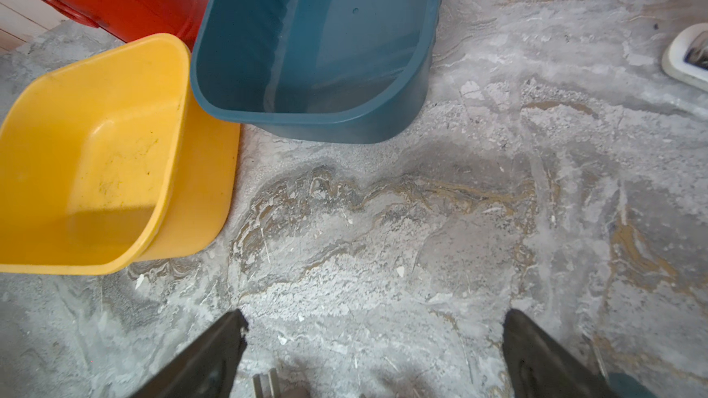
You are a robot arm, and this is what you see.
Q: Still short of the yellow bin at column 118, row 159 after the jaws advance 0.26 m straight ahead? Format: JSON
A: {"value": false}
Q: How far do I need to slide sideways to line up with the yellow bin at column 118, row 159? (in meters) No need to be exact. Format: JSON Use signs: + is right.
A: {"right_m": -0.28}
